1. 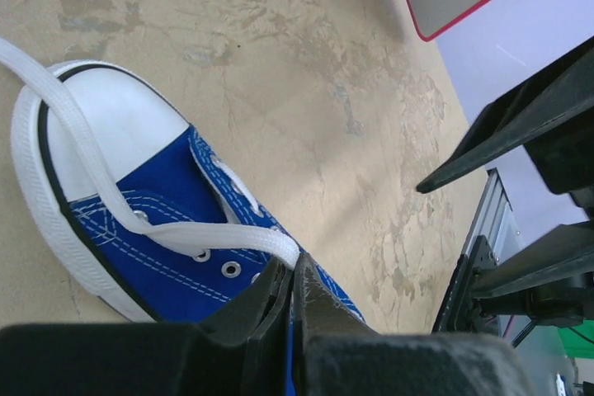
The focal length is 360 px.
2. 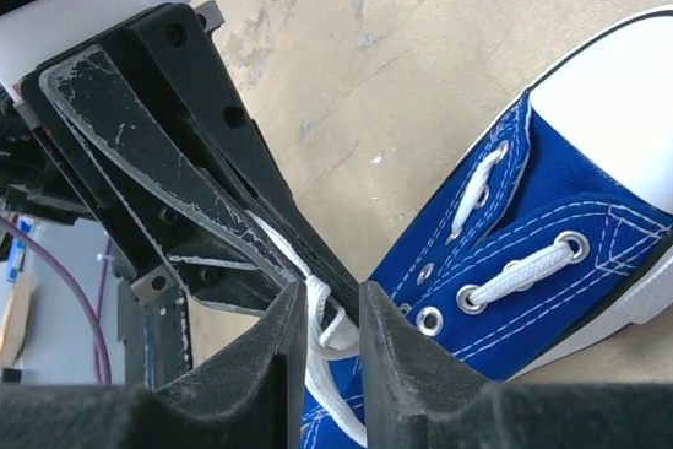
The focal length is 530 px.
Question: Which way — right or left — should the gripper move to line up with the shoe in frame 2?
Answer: Right.

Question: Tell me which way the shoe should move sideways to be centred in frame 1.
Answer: Right.

